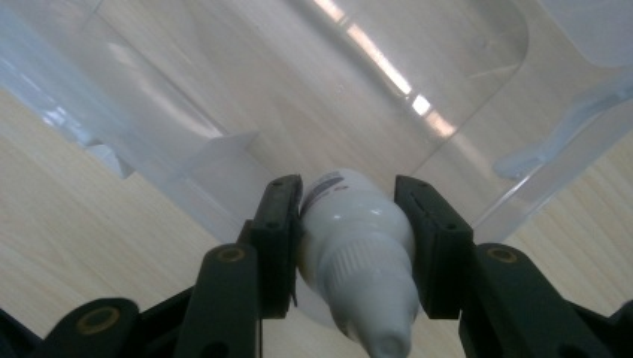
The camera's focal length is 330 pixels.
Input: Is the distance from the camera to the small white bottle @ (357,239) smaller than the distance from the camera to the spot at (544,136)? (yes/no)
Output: Yes
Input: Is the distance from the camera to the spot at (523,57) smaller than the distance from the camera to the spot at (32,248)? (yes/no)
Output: Yes
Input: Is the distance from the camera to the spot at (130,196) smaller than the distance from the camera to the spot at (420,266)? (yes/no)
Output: No
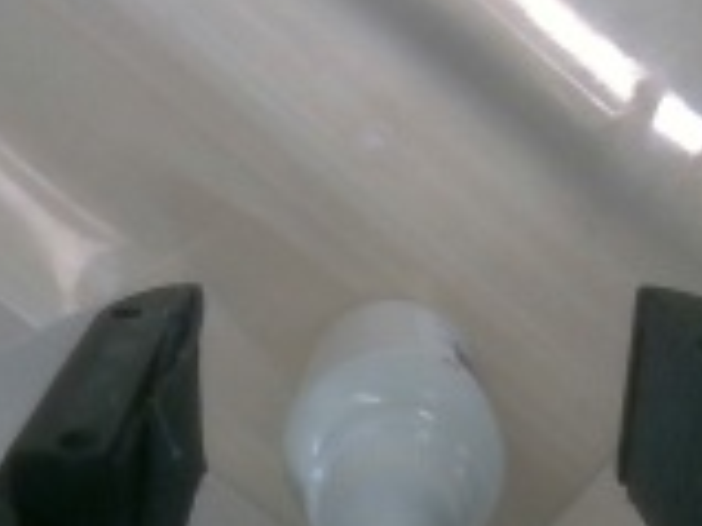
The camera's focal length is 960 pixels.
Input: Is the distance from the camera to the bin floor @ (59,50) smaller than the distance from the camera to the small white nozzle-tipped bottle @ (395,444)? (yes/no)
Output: No
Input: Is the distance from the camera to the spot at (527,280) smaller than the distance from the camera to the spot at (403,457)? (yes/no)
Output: No
